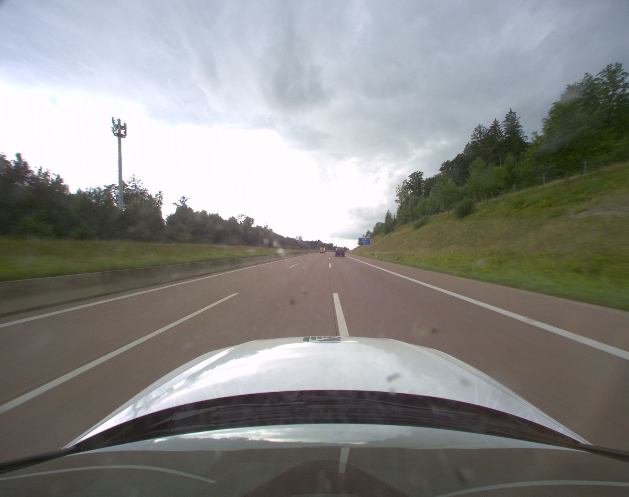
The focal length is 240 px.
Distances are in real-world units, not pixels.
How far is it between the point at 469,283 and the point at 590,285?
384 centimetres

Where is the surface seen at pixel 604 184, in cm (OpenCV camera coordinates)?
(2142, -463, 1768)

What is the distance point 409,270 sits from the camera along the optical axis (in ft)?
52.2

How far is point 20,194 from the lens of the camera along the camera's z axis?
113 feet

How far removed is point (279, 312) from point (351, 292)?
3125 millimetres

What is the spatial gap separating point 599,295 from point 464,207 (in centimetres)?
3383

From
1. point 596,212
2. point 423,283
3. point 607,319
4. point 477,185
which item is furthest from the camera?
point 477,185

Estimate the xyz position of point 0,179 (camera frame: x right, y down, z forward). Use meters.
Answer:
(-44.46, -9.38, 32.90)

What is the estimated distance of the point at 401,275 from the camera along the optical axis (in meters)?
13.3

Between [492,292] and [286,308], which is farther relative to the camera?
[492,292]

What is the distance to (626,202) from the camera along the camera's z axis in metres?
14.5

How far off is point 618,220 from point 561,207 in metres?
6.70

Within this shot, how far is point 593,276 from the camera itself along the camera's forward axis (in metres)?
9.55

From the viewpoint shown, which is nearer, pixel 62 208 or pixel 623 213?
pixel 623 213

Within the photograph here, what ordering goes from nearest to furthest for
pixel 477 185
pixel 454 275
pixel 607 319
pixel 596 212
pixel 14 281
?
pixel 607 319 < pixel 14 281 < pixel 454 275 < pixel 596 212 < pixel 477 185

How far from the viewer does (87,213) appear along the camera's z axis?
44631 mm

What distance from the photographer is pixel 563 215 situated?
17.9m

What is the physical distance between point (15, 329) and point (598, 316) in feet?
39.5

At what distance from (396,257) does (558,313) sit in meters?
27.5

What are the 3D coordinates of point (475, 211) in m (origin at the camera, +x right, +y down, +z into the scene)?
(23.43, -5.35, 35.30)

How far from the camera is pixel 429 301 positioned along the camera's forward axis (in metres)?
6.65

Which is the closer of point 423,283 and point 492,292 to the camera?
point 492,292

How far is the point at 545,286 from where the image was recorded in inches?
317
